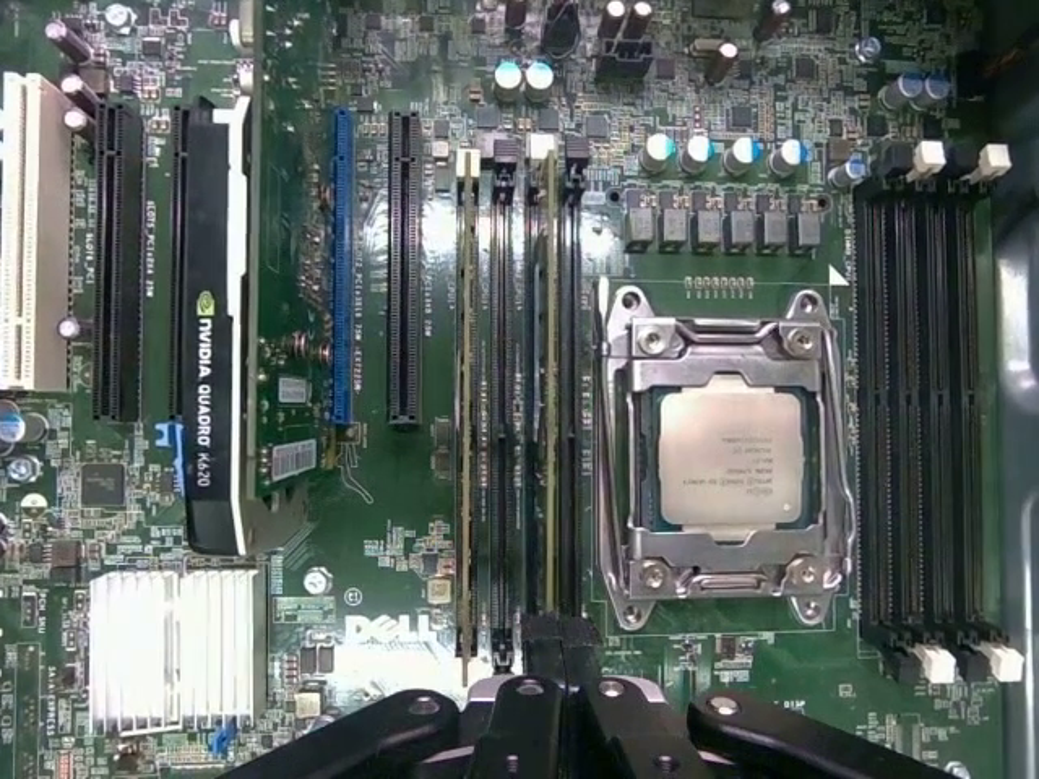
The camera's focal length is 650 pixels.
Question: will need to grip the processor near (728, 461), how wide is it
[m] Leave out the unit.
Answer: 0.044

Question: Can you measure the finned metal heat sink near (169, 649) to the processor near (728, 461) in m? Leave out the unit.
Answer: 0.165

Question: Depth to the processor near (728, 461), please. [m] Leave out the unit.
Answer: 0.189

